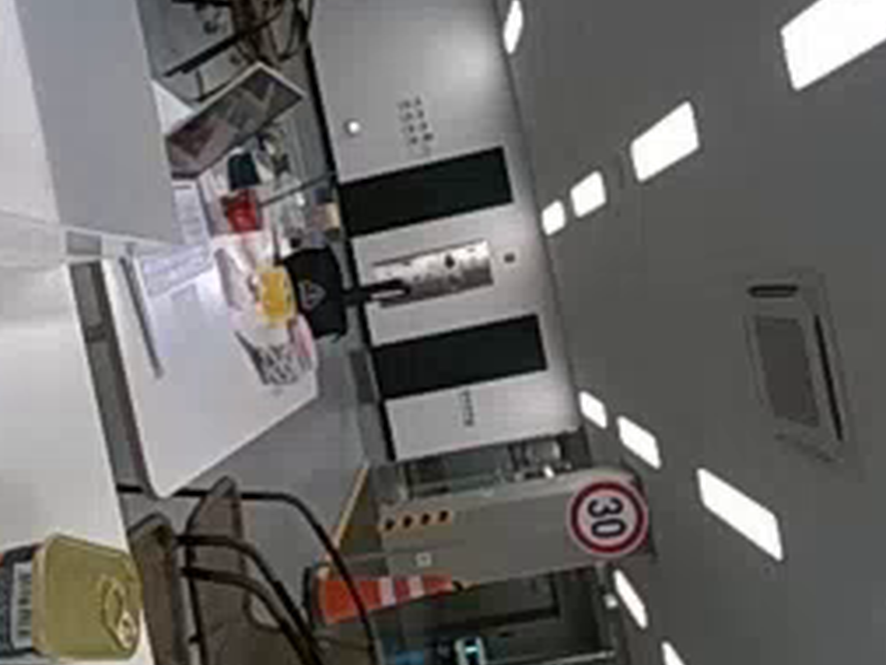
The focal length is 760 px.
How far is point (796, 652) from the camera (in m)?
3.85
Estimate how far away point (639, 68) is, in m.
4.59
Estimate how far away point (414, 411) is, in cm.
759.4
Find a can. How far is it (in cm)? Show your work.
Location: (50, 596)
Edge pixels: (40, 545), (50, 663)
Size in pixels = sqrt((50 - 40)^2 + (663 - 545)^2) = 118 px
Physical size: about 5.1 cm
Depth = focal length * physical size / size in pixels = 760 * 5.1 / 118 = 32.8 cm
